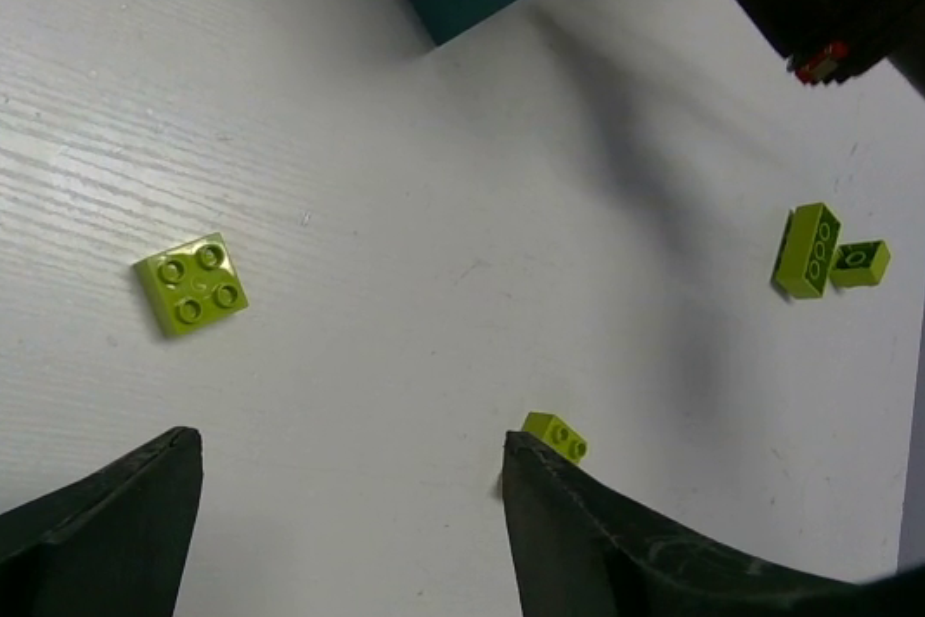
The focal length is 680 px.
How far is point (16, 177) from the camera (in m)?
0.245
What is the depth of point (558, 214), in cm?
38.6
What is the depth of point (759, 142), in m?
0.490
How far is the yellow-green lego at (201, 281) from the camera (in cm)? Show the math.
Real size ≈ 3.4 cm
Opposite edges: (150, 302), (233, 269)
Apparent size = sqrt((233 - 150)^2 + (302 - 269)^2) = 89 px
Depth = focal length * real size / apparent size = 680 * 3.4 / 89 = 26.0 cm
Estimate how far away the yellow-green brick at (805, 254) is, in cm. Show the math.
Real size ≈ 7.1 cm
Opposite edges: (794, 297), (820, 203)
Apparent size = sqrt((820 - 794)^2 + (297 - 203)^2) = 98 px
Depth = focal length * real size / apparent size = 680 * 7.1 / 98 = 49.3 cm
